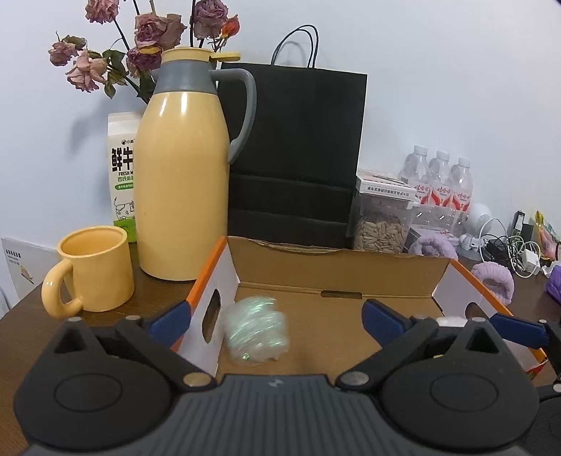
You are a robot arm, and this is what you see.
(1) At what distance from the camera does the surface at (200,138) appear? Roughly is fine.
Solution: ~31cm.
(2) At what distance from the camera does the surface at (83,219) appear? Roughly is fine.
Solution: ~61cm.
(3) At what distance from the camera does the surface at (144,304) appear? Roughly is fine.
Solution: ~29cm.
